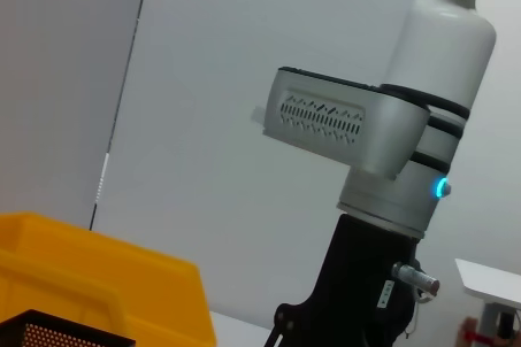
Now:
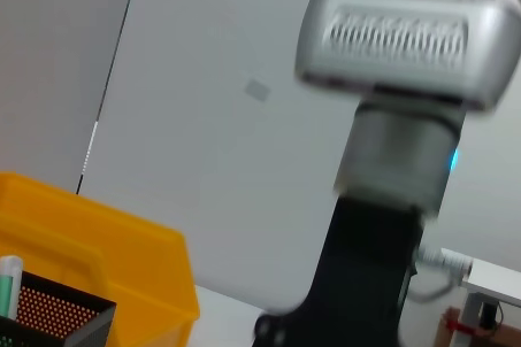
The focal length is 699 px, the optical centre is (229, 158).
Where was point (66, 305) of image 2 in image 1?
[87, 344]
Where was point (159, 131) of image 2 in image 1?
[168, 161]
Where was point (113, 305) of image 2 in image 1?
[132, 342]
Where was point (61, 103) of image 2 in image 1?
[72, 140]
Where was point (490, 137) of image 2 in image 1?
[497, 145]
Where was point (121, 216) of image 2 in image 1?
[135, 251]
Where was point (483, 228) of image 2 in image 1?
[496, 236]
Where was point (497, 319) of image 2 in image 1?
[515, 328]
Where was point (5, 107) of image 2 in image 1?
[18, 147]
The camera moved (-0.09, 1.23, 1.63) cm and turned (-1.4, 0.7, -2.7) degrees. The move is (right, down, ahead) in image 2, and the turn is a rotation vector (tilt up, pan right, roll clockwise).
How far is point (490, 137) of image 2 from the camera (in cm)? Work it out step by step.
Same point in image 1: (497, 145)
Lens distortion: small
Corrected for the turn = (497, 145) rotated by (1.4, -0.7, 2.7) degrees = (488, 140)
Disparity in y = 140 - 137 = 3 px, too small to triangulate
Depth by eye ≈ 255.9 cm
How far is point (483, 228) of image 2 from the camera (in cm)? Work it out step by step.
Same point in image 1: (496, 236)
Lens distortion: small
Corrected for the turn = (496, 236) rotated by (1.4, -0.7, 2.7) degrees = (482, 231)
Disparity in y = 231 - 228 = 3 px, too small to triangulate
Depth by eye ≈ 255.8 cm
